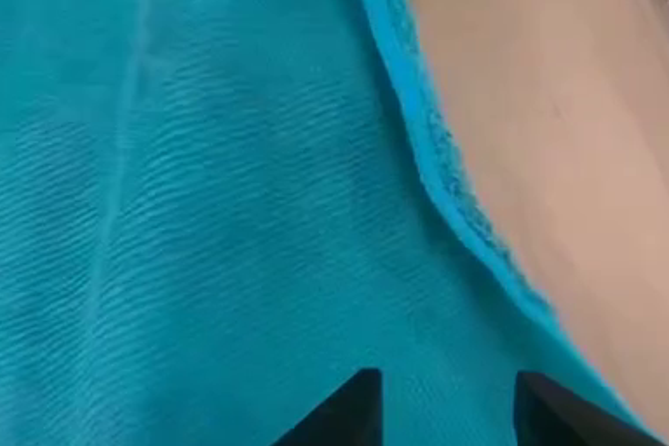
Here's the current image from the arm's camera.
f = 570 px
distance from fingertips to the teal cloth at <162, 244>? approx 8.3 cm
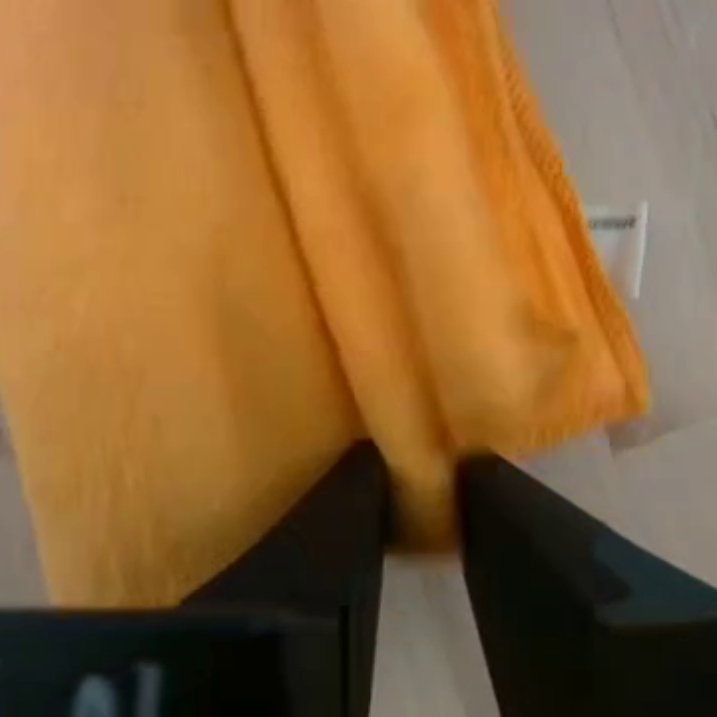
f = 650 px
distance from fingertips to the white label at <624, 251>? approx 6.7 cm
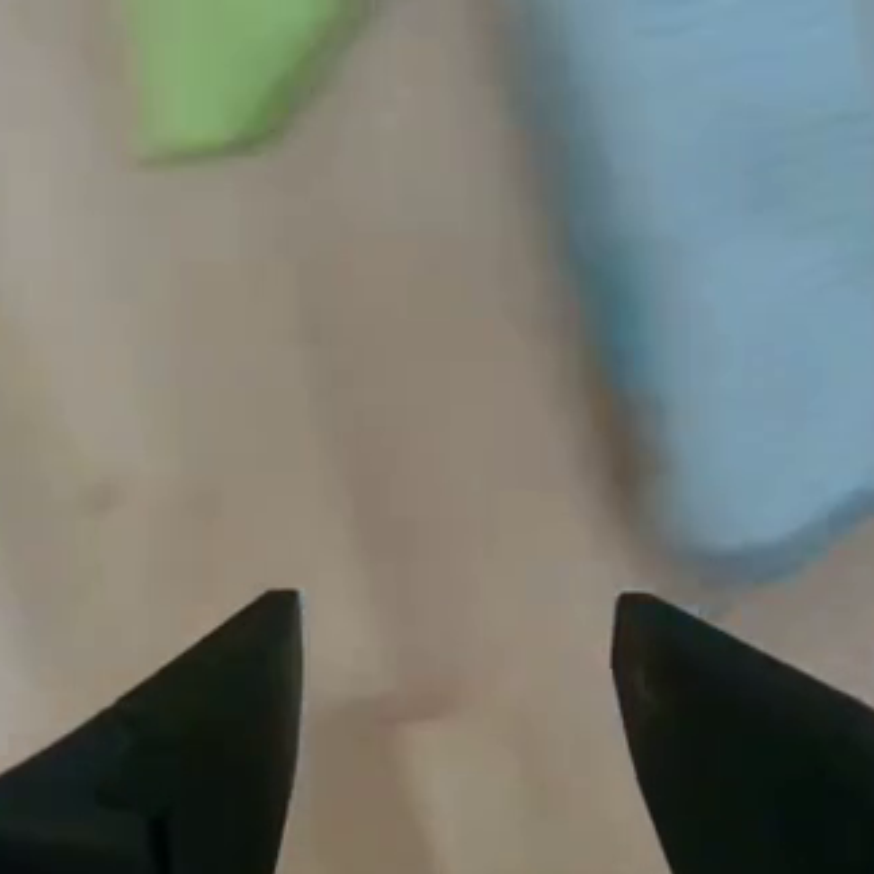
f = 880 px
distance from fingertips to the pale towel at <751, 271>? approx 15.9 cm
